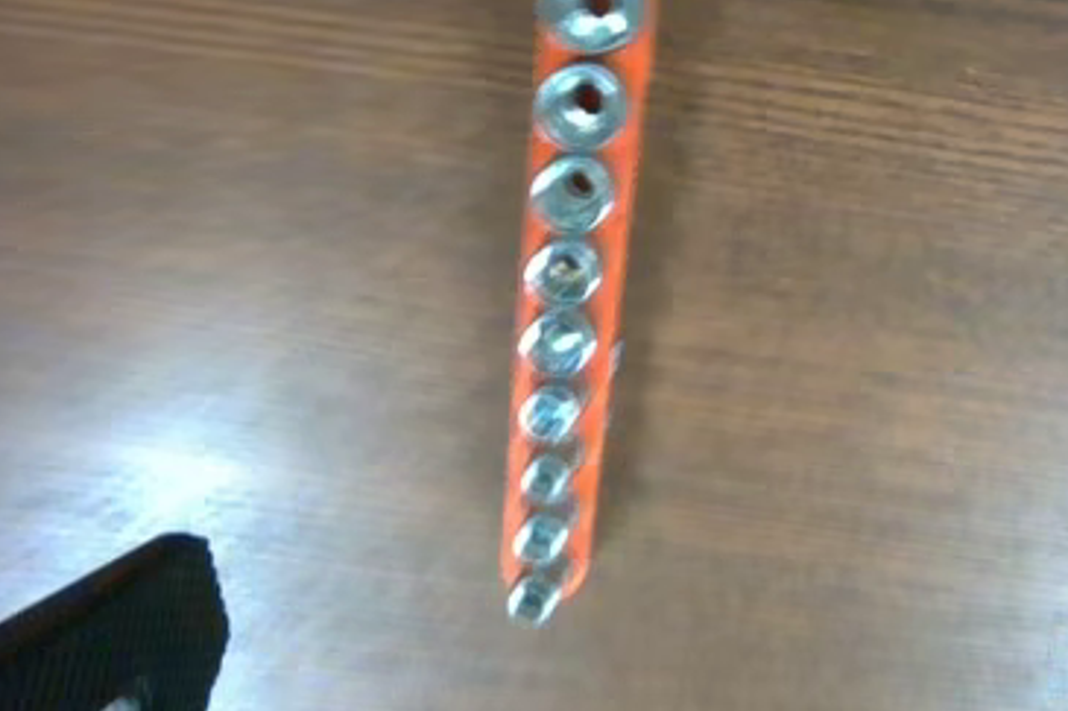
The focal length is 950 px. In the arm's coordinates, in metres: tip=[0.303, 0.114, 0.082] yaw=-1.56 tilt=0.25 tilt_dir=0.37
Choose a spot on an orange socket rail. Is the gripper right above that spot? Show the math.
Orange socket rail: at (598, 7)
Where the gripper would land: (711, 323)
Error right in the image: about -0.018 m
Error up in the image: about 0.056 m
Image right, in the arm's axes = (cos(yaw), sin(yaw)) = (cos(-1.56), sin(-1.56)) = (0.011, -1.000)
Image up, in the arm's axes = (-sin(yaw), cos(yaw)) = (1.000, 0.011)
Move = error right * image right + error up * image up = -0.018 * (0.011, -1.000) + 0.056 * (1.000, 0.011) = (0.056, 0.019) m
Target = tip + move = (0.303, 0.114) + (0.056, 0.019) = (0.359, 0.133) m
Distance to move = sqrt(0.056^2 + 0.019^2) = 0.059 m
Lined up (within 0.02 m)? 0.059 >= 0.02, so no
